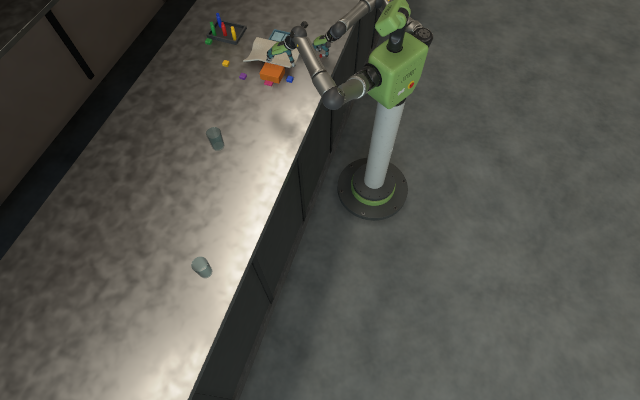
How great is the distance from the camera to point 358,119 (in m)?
3.428

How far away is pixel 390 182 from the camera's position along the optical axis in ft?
9.717

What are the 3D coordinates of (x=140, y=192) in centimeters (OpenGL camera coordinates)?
(-82.8, 3.5, -183.2)

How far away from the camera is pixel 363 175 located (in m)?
2.992

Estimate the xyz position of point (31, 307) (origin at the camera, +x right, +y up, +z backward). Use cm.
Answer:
(-115.0, -42.9, -158.3)

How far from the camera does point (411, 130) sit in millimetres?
3368

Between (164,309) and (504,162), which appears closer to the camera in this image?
(164,309)

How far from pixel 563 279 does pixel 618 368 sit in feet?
1.955

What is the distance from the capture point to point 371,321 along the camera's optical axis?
2618 millimetres

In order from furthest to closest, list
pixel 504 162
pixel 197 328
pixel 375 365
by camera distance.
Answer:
pixel 504 162 > pixel 375 365 > pixel 197 328

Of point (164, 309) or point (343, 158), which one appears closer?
point (164, 309)

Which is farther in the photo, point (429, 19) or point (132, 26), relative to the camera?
point (429, 19)

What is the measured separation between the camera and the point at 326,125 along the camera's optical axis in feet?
8.879

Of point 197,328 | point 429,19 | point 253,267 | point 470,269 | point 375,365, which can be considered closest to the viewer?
point 197,328

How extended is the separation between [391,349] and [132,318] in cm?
161.6

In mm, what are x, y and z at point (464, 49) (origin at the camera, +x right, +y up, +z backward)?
(1394, 1452, -3831)

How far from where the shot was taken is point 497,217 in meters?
2.975

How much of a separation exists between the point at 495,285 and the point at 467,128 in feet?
4.460

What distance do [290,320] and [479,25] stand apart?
3.409 m

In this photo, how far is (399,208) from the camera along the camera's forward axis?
2964 mm

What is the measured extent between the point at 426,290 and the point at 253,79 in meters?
1.766

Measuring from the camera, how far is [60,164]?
10.570ft

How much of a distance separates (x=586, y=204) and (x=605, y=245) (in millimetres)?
336
